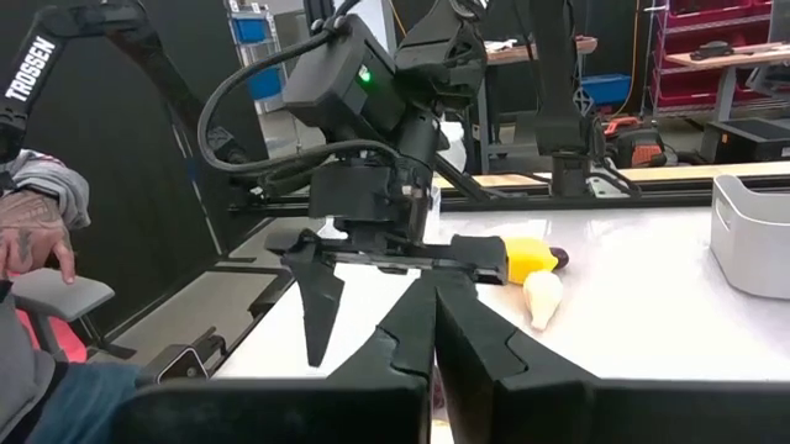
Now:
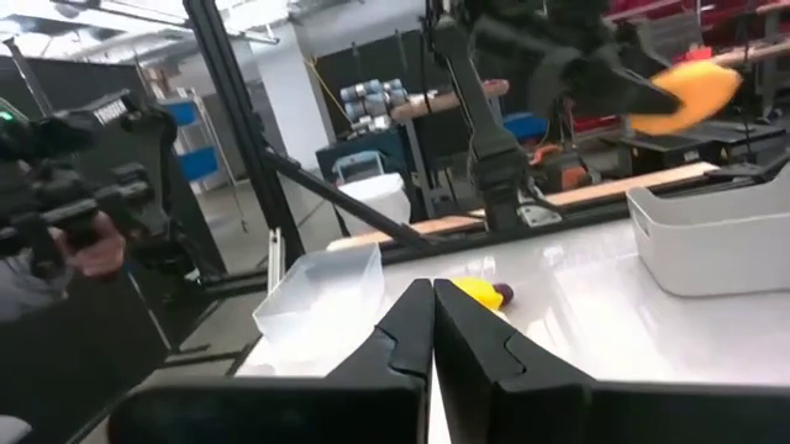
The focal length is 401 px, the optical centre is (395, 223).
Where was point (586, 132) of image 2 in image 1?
[671, 109]
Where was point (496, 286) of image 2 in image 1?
[552, 249]
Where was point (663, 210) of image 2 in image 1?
[753, 203]
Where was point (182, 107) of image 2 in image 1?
[253, 23]
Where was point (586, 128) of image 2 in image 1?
[672, 104]
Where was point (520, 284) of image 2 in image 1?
[577, 251]
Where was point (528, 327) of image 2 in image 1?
[577, 298]
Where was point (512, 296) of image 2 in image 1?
[567, 261]
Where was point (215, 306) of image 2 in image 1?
[266, 223]
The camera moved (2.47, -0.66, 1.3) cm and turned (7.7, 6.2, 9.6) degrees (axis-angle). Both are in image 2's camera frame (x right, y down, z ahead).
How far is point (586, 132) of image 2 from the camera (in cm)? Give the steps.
In image 1: (671, 109)
Lens distortion: small
Corrected for the turn = (671, 109) rotated by (-7.7, -6.2, -9.6) degrees = (588, 134)
Shift in x = 588 - 586 = 2 px, too small to triangulate
Depth ≈ 366.8 cm
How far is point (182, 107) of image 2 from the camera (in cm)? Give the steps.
In image 1: (253, 23)
Lens distortion: small
Corrected for the turn = (253, 23) rotated by (-7.7, -6.2, -9.6) degrees = (184, 108)
Shift in x = 184 - 182 = 2 px, too small to triangulate
Depth ≈ 347.3 cm
